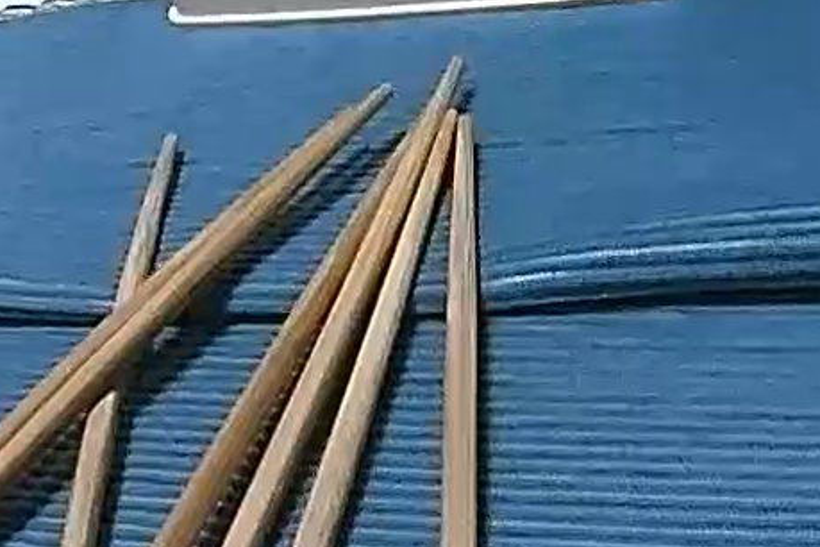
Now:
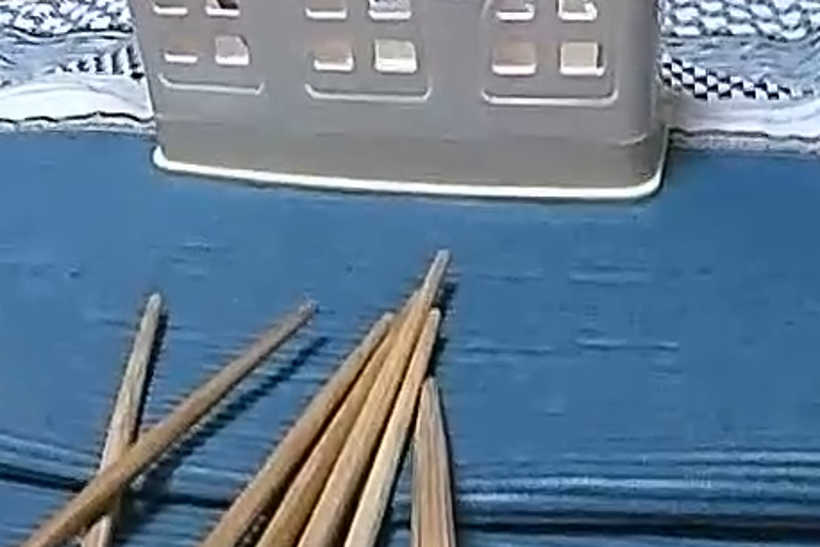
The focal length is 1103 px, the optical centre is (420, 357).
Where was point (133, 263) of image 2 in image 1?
[151, 113]
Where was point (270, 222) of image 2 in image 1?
[286, 58]
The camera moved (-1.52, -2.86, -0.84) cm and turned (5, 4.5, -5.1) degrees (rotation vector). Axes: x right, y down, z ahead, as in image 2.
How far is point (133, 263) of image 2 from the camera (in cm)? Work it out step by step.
Same point in image 1: (151, 113)
Lens distortion: too large to triangulate
Depth by eye ≈ 36.3 cm
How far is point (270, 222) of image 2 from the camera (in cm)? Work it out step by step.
Same point in image 1: (286, 58)
Lens distortion: too large to triangulate
Depth by eye ≈ 37.8 cm
